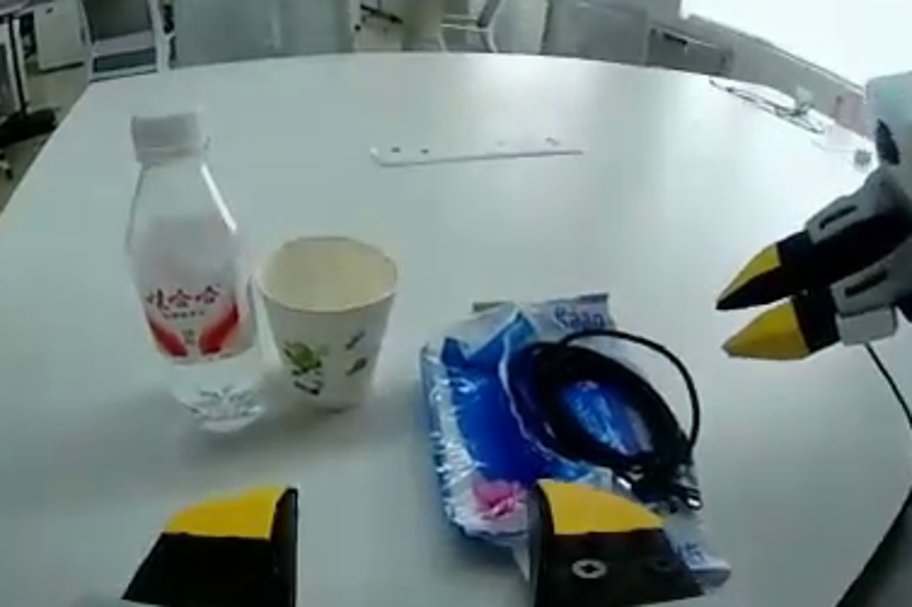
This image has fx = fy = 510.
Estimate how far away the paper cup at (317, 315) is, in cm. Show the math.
Actual size ≈ 8.8 cm
Edge pixels: (297, 390), (338, 238)
Size in pixels = √((338 − 297)² + (390 − 238)²) = 157 px
Depth = focal length × actual size ÷ size in pixels = 510 × 8.8 ÷ 157 = 28.6 cm
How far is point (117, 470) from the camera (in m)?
0.229
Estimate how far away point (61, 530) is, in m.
0.190
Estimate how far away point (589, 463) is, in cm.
21.9
